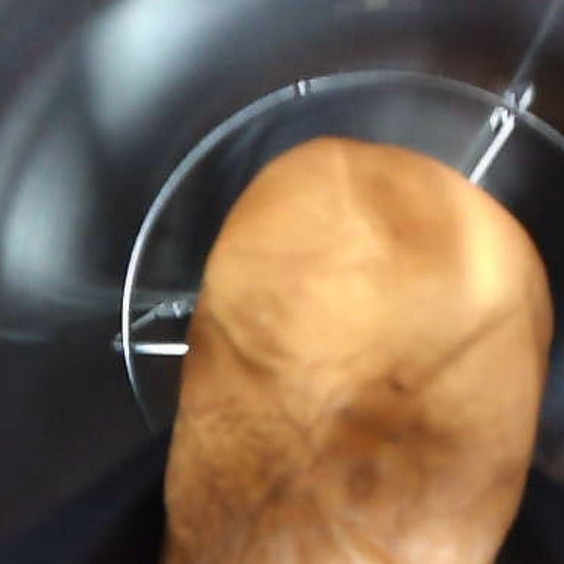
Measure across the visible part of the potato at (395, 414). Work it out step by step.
Actual span ≈ 4.8 cm
Edges: (181, 381), (534, 436)
Apparent span = √((534 - 181)² + (436 - 381)²) = 357 px
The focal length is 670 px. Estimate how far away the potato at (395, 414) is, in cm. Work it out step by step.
Distance = focal length · actual span / apparent span = 670 · 4.8 / 357 = 9.0 cm
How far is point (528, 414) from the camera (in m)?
0.091
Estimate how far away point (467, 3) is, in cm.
14.6
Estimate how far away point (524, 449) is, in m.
0.091
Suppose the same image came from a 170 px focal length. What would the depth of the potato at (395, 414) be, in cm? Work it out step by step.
Distance = focal length · actual span / apparent span = 170 · 4.8 / 357 = 2.3 cm
